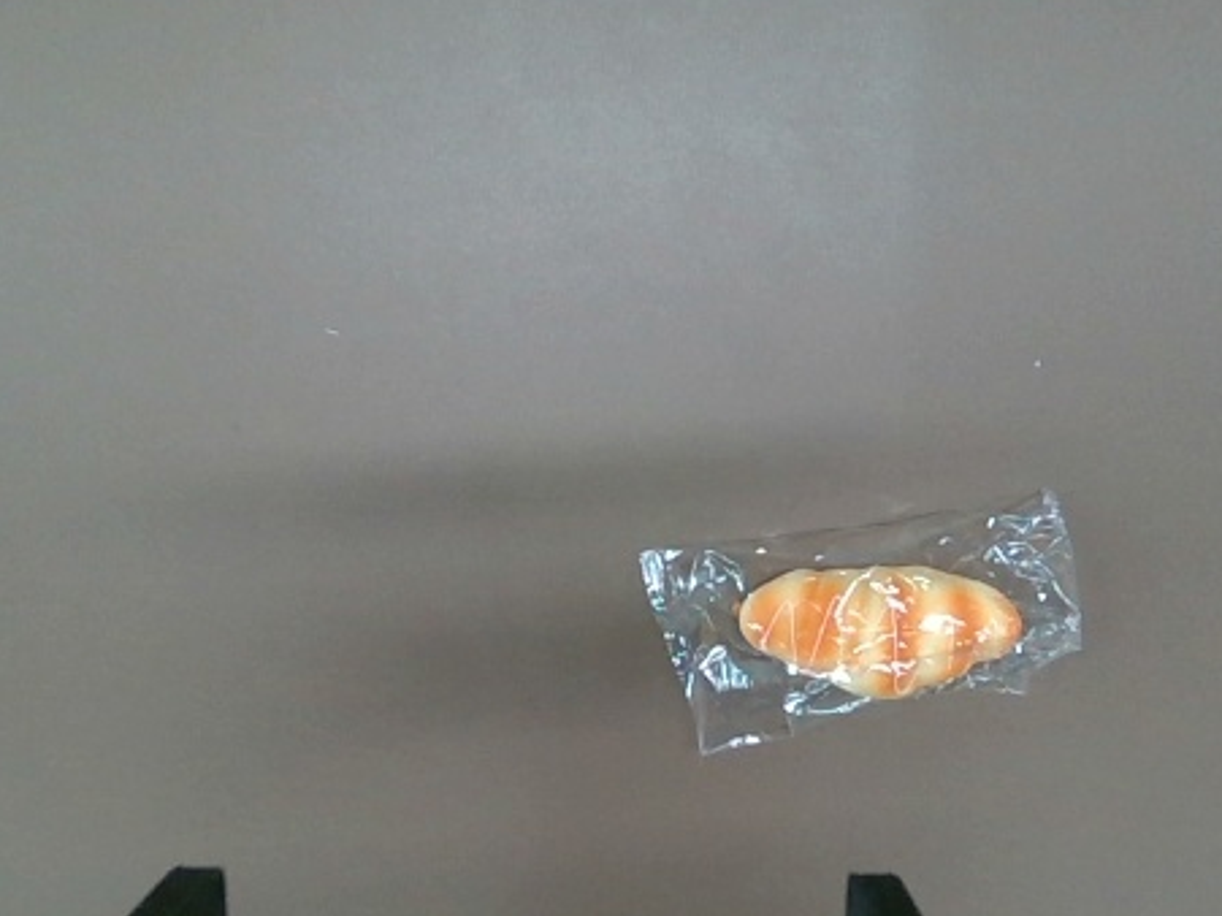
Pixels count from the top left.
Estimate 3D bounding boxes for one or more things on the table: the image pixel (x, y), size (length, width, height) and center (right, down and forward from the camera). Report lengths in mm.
1. plastic wrapped bread: [768, 638], [201, 98, 35], [123, 81, 493] mm

